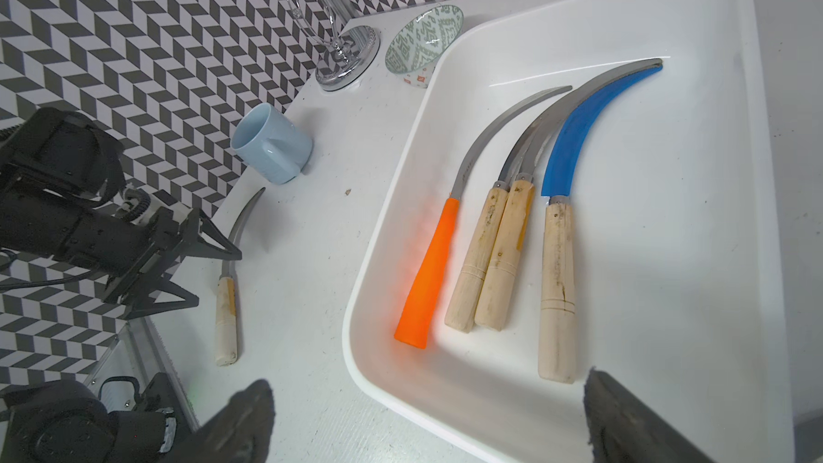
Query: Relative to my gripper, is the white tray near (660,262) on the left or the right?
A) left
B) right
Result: B
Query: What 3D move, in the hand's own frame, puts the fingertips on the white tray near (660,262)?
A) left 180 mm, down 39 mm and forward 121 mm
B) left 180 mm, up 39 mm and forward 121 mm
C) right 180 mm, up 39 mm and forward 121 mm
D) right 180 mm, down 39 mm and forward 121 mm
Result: D
